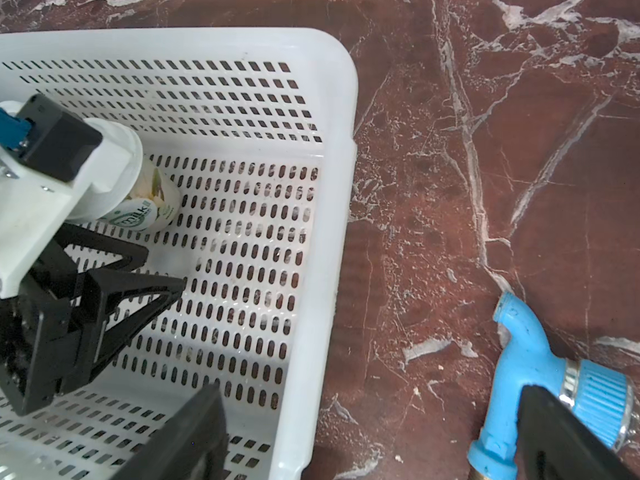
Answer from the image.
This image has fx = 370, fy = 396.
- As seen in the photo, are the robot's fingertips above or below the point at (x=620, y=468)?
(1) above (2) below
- 1
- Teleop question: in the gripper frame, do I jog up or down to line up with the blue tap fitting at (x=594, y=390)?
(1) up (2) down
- 2
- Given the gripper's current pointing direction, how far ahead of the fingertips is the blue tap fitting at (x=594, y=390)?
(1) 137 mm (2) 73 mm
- 2
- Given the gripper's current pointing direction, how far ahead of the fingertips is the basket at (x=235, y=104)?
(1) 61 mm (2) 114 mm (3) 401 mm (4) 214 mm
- 4
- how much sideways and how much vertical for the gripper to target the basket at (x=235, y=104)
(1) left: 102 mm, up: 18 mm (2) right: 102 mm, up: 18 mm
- 1
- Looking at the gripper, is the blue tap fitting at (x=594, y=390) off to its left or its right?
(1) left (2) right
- 2
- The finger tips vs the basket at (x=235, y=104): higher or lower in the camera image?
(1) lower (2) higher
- 1
